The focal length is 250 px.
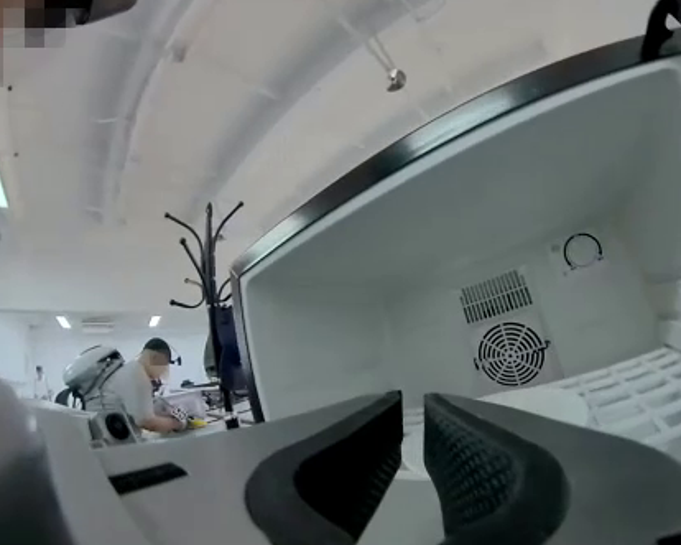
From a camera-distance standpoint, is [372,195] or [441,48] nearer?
[372,195]

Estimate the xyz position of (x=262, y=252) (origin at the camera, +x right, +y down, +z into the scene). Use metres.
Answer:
(-0.082, -0.020, 0.264)

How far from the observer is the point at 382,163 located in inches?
6.87

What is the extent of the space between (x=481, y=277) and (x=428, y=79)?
12.098ft

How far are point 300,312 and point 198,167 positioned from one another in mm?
4353

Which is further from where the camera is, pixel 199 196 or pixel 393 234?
pixel 199 196

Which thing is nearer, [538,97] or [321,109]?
[538,97]

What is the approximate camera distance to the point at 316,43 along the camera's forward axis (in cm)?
220.8

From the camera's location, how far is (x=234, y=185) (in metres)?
3.97

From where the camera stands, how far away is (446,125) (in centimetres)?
14.1

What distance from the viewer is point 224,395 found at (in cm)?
88.4

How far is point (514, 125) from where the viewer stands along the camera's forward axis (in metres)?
0.12

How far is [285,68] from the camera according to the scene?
96.82 inches

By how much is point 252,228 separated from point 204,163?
203.4 cm

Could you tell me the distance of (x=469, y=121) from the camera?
0.432 feet

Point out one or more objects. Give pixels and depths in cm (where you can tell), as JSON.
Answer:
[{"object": "white wire shelf", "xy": [652, 399]}, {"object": "round fan grille", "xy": [512, 353]}, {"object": "coat rack", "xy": [206, 275], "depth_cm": 101.0}, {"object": "seated person", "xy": [143, 381]}]

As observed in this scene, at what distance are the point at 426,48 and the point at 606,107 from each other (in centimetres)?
347.7

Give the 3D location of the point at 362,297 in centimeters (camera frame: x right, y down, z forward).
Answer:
(3.2, 3.7, 37.0)
